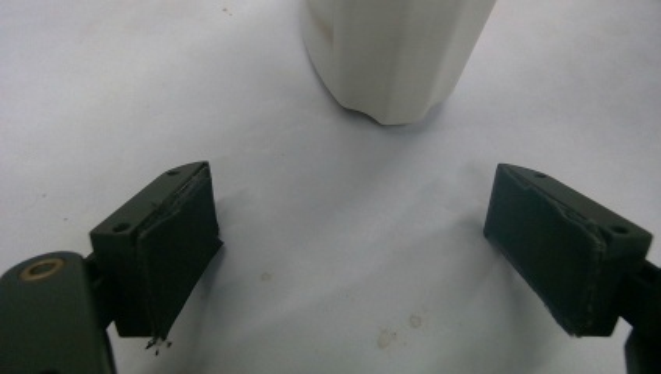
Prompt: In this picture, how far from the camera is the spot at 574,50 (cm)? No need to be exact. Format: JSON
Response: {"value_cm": 14}

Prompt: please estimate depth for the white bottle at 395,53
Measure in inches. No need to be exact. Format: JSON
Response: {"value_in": 4}

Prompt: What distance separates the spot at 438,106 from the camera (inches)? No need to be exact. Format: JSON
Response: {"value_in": 5}

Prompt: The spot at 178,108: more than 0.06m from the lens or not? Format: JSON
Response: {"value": true}

